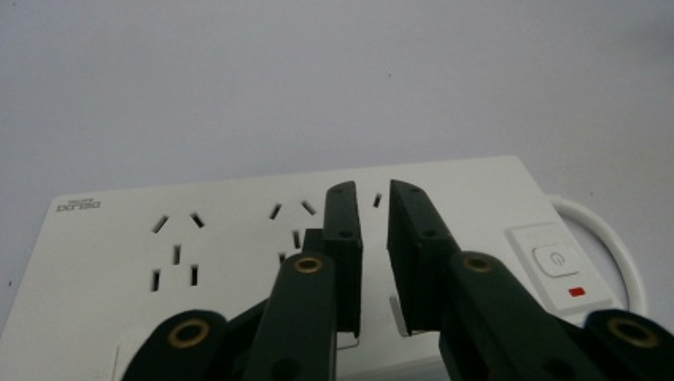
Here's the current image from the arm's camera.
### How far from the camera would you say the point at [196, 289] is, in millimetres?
approximately 118 mm

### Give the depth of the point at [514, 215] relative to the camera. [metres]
approximately 0.15 m

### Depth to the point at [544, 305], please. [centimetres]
approximately 13 cm

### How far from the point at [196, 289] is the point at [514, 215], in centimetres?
approximately 13 cm

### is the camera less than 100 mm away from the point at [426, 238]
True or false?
true

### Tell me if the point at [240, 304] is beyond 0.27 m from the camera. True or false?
false

